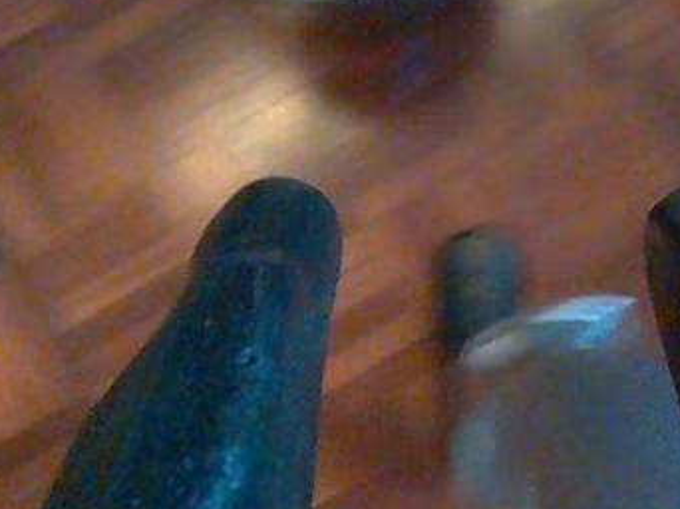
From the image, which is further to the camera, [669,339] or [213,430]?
[669,339]

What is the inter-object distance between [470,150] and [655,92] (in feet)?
0.506

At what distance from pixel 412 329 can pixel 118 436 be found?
56.4 cm

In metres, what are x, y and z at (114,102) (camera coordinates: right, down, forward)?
(-0.180, -0.122, 0.652)

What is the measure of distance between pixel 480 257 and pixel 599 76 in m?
0.172

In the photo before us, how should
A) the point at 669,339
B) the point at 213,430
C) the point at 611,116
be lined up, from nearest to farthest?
the point at 213,430
the point at 669,339
the point at 611,116

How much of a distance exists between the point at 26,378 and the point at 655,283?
2.084 ft

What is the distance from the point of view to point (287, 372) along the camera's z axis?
0.225 feet

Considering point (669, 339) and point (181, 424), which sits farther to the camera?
point (669, 339)

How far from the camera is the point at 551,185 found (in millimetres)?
608

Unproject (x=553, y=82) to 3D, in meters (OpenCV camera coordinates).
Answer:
(0.166, -0.134, 0.604)

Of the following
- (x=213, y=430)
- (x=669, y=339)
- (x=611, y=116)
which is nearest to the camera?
(x=213, y=430)

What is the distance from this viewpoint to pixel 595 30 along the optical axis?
1.963 ft

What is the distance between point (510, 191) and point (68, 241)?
34.9 cm

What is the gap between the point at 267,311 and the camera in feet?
0.234

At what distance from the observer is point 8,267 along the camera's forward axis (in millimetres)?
664

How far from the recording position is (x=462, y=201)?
2.020 ft

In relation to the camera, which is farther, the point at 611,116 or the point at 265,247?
the point at 611,116

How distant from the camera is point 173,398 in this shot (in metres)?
0.064

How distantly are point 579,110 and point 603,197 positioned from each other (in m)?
0.071

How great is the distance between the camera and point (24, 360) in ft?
2.171

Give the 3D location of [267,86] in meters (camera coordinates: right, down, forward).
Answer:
(-0.058, -0.133, 0.633)

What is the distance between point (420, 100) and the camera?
615 mm
